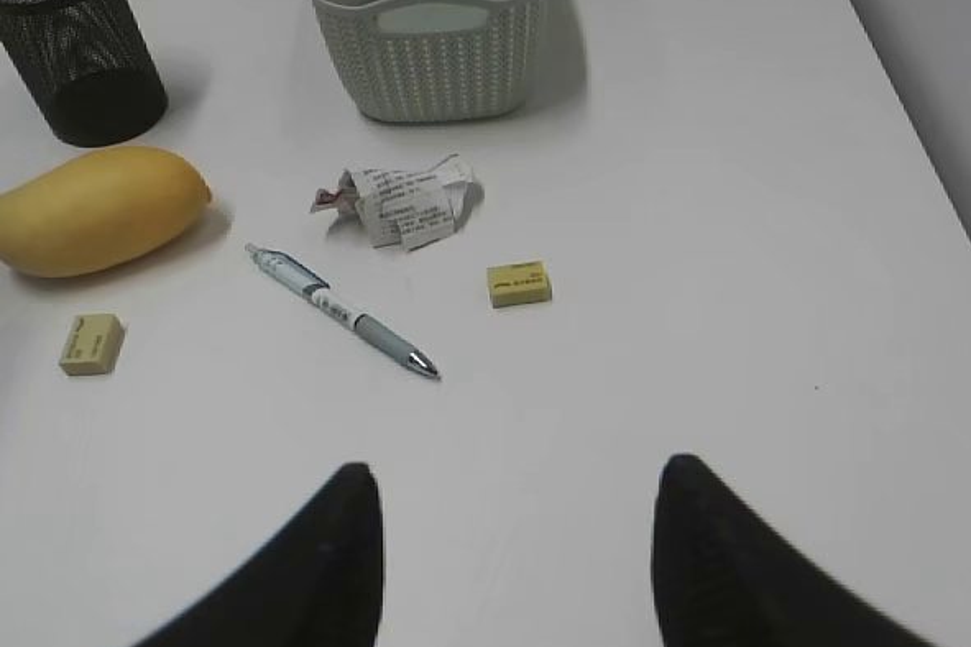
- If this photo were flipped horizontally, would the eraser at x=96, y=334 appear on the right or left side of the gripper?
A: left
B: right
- B
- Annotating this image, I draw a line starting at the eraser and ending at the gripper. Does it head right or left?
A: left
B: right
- B
